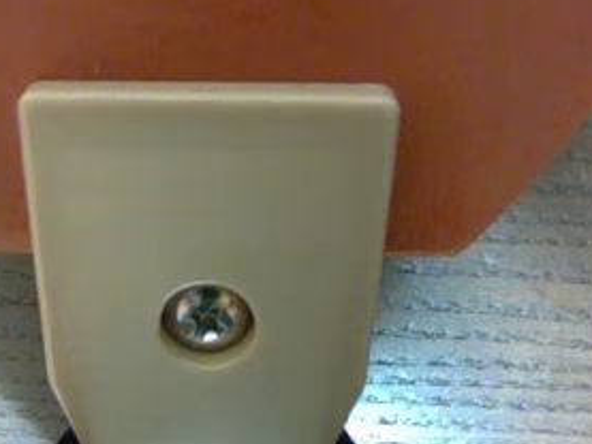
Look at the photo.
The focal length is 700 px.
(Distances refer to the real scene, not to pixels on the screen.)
Quick check: how far is the point at (456, 427) from the point at (152, 69)?
Answer:
6.8 cm
The point at (466, 203) closer than 10 cm to the lens? Yes or no?
Answer:
yes
camera to the point at (131, 306) distance pls
Answer:
6.5 cm
So how far is the point at (492, 329) from the point at (131, 306)?
Answer:
5.1 cm
Is the point at (456, 427) or the point at (152, 69) the nearer one?
Answer:
the point at (152, 69)
Along the viewing direction, how far away is the point at (139, 289)?
Answer:
6.5 cm
